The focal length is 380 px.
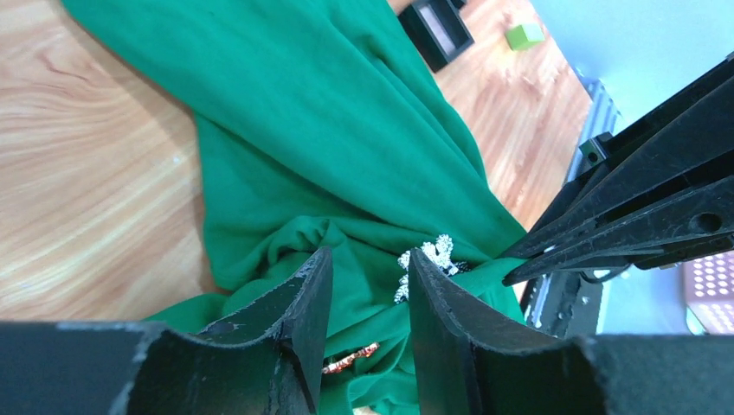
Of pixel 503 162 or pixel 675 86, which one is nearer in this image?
pixel 503 162

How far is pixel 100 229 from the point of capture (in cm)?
19.0

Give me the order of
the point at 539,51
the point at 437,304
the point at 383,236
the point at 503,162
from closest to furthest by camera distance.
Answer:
1. the point at 437,304
2. the point at 383,236
3. the point at 503,162
4. the point at 539,51

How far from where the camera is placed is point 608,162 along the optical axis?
191mm

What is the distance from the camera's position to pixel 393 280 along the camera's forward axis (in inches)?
7.62

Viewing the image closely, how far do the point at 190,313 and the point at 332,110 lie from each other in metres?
0.137

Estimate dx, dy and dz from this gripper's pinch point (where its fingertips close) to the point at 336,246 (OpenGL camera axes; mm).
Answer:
(-18, -1, -49)

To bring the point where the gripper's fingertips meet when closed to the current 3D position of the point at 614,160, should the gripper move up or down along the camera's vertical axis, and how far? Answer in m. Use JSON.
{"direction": "up", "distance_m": 0.043}

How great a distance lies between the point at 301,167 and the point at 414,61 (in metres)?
0.203

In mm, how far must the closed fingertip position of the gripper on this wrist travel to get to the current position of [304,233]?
67

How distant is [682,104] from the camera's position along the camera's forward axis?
15.7 cm

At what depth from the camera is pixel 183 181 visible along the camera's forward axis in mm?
219

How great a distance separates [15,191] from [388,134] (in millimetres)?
187

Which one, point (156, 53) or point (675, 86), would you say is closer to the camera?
point (156, 53)

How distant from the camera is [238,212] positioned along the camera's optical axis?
0.219m

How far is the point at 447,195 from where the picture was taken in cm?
21.4

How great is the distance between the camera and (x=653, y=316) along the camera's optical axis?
559 millimetres

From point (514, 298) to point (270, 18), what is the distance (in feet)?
1.012

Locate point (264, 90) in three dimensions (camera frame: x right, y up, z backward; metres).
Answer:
(-0.064, 0.071, -0.219)

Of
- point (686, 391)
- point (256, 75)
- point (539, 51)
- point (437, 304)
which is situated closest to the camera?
point (686, 391)

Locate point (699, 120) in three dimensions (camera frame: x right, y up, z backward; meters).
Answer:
(0.123, 0.034, -0.139)

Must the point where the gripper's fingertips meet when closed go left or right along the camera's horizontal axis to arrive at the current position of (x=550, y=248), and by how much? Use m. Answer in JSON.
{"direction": "right", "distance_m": 0.086}

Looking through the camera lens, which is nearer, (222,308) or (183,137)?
(222,308)

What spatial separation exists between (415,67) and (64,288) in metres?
0.305

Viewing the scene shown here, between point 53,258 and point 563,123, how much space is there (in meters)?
0.581

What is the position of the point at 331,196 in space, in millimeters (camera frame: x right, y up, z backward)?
(-25, 9, -226)

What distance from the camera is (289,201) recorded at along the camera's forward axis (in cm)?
22.6
